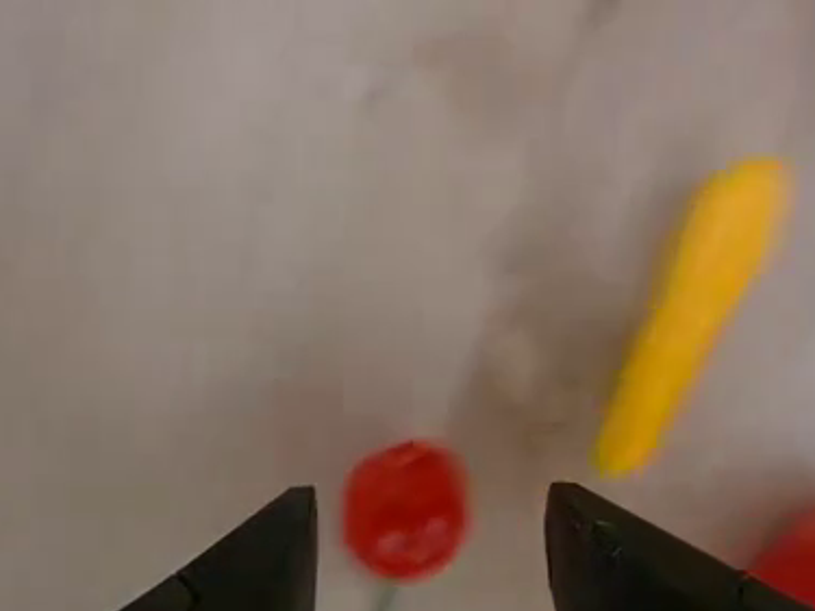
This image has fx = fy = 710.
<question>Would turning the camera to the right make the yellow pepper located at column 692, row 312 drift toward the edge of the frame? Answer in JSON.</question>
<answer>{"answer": "no"}</answer>
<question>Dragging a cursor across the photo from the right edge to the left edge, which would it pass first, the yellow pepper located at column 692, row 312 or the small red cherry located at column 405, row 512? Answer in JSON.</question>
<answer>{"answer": "the yellow pepper"}</answer>
